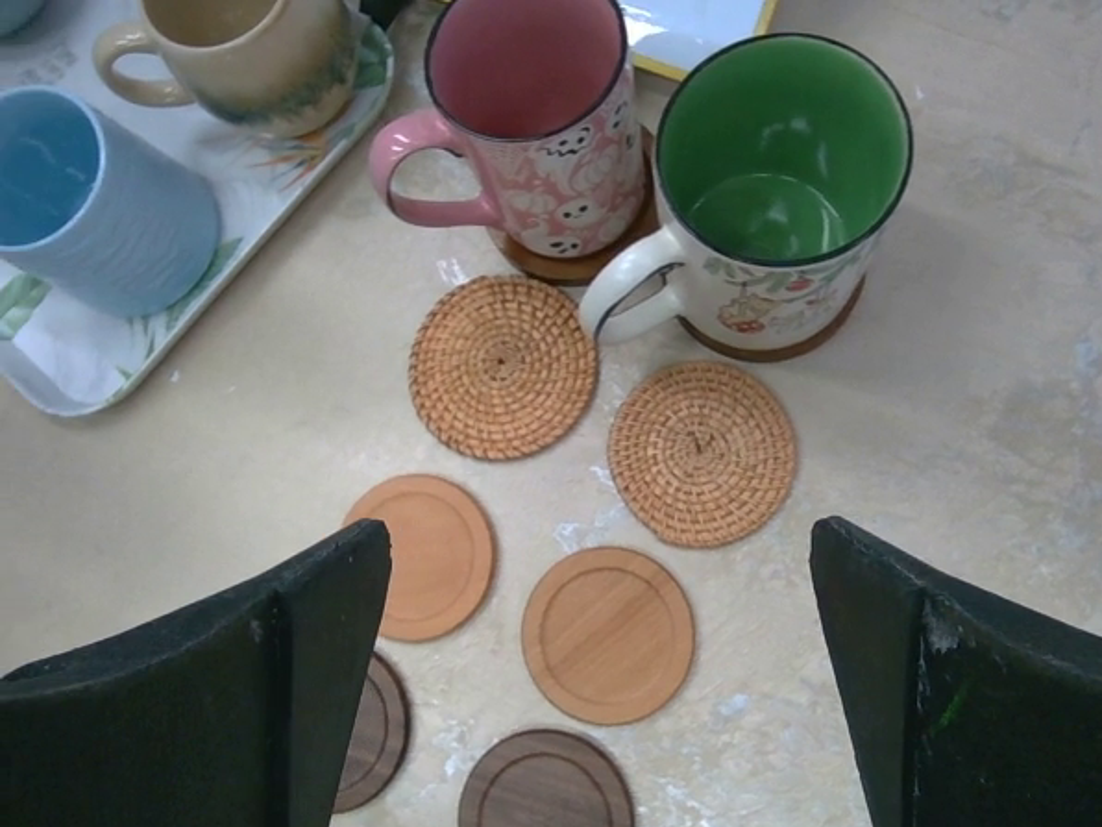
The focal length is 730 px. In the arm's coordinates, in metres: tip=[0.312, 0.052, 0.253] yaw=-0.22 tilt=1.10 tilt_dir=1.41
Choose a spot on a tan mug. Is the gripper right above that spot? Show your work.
Tan mug: pixel (269, 65)
Spot straight below the gripper: (657, 573)
Gap right in the image ≈ -0.191 m
Gap up in the image ≈ 0.258 m
Image right, in the arm's axes = (cos(yaw), sin(yaw)) = (cos(-0.22), sin(-0.22)) = (0.976, -0.218)
Image up, in the arm's axes = (-sin(yaw), cos(yaw)) = (0.218, 0.976)
Move = gap right × image right + gap up × image up = -0.191 × (0.976, -0.218) + 0.258 × (0.218, 0.976) = (-0.130, 0.293) m
Goal = tip + move = (0.312, 0.052) + (-0.130, 0.293) = (0.182, 0.345) m
Length of the move = √((-0.130)² + 0.293²) = 0.321 m
Lined up (within 0.02 m)? 0.321 ≥ 0.02, so no
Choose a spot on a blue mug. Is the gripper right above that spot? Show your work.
Blue mug: pixel (104, 217)
Spot straight below the gripper: (657, 573)
Gap right in the image ≈ -0.272 m
Gap up in the image ≈ 0.177 m
Image right, in the arm's axes = (cos(yaw), sin(yaw)) = (cos(-0.22), sin(-0.22)) = (0.976, -0.218)
Image up, in the arm's axes = (-sin(yaw), cos(yaw)) = (0.218, 0.976)
Move = gap right × image right + gap up × image up = -0.272 × (0.976, -0.218) + 0.177 × (0.218, 0.976) = (-0.227, 0.232) m
Goal = tip + move = (0.312, 0.052) + (-0.227, 0.232) = (0.085, 0.284) m
Length of the move = √((-0.227)² + 0.232²) = 0.325 m
Lined up (within 0.02 m)? 0.325 ≥ 0.02, so no
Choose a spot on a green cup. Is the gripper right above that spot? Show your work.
Green cup: pixel (783, 158)
Spot straight below the gripper: (657, 573)
Gap right in the image ≈ 0.071 m
Gap up in the image ≈ 0.205 m
Image right, in the arm's axes = (cos(yaw), sin(yaw)) = (cos(-0.22), sin(-0.22)) = (0.976, -0.218)
Image up, in the arm's axes = (-sin(yaw), cos(yaw)) = (0.218, 0.976)
Move = gap right × image right + gap up × image up = 0.071 × (0.976, -0.218) + 0.205 × (0.218, 0.976) = (0.114, 0.185) m
Goal = tip + move = (0.312, 0.052) + (0.114, 0.185) = (0.426, 0.237) m
Length of the move = √(0.114² + 0.185²) = 0.217 m
Lined up (within 0.02 m)? 0.217 ≥ 0.02, so no
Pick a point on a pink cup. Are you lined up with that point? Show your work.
Pink cup: pixel (527, 74)
Spot straight below the gripper: (657, 573)
Gap right in the image ≈ -0.050 m
Gap up in the image ≈ 0.225 m
Image right, in the arm's axes = (cos(yaw), sin(yaw)) = (cos(-0.22), sin(-0.22)) = (0.976, -0.218)
Image up, in the arm's axes = (-sin(yaw), cos(yaw)) = (0.218, 0.976)
Move = gap right × image right + gap up × image up = -0.050 × (0.976, -0.218) + 0.225 × (0.218, 0.976) = (0.000, 0.230) m
Goal = tip + move = (0.312, 0.052) + (0.000, 0.230) = (0.312, 0.282) m
Length of the move = √(0.000² + 0.230²) = 0.230 m
Lined up (within 0.02 m)? 0.230 ≥ 0.02, so no
